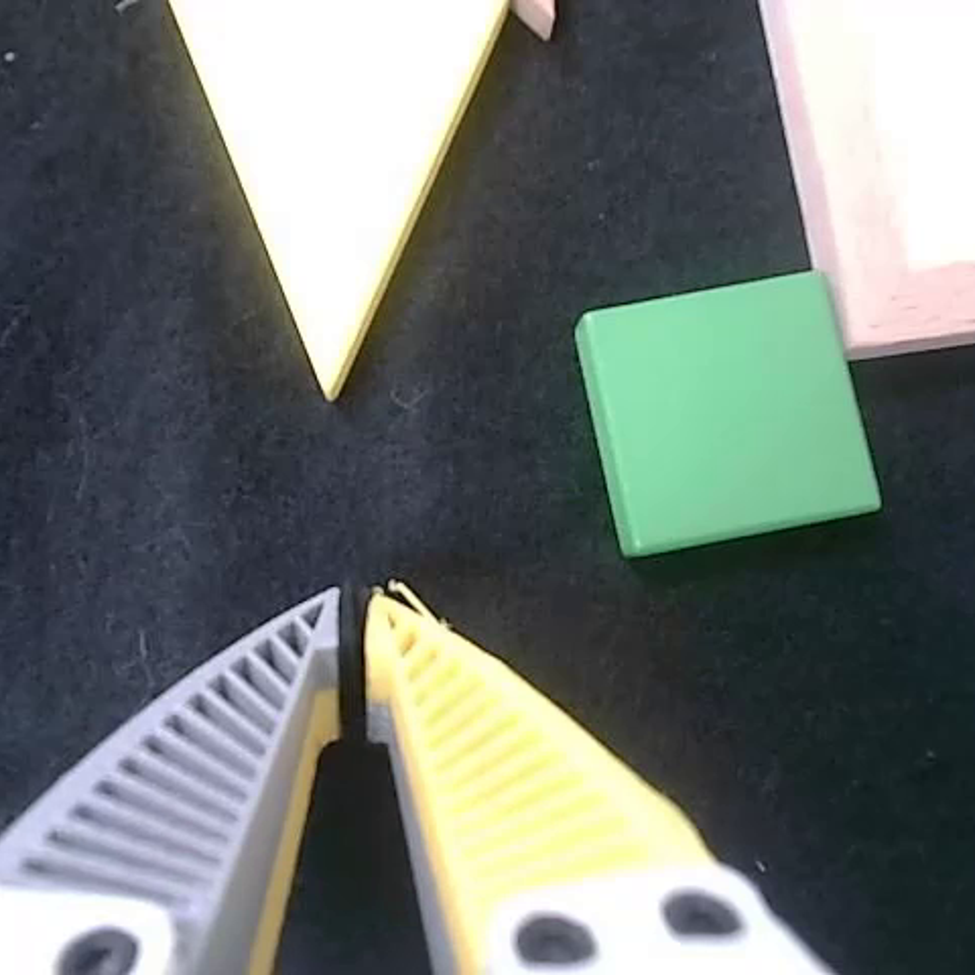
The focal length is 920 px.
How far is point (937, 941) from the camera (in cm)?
12.4
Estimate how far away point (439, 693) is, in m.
0.106
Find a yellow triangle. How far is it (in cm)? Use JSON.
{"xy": [334, 153], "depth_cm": 13.7}
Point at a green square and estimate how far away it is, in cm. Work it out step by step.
Pixel: (724, 413)
Edge pixels: (596, 438), (854, 387)
Size in the image = √((854 − 596)² + (438 − 387)²) = 263 px
Actual size ≈ 3.5 cm
Distance = focal length × actual size ÷ size in the image = 920 × 3.5 ÷ 263 = 12.2 cm
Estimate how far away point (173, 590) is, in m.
0.134
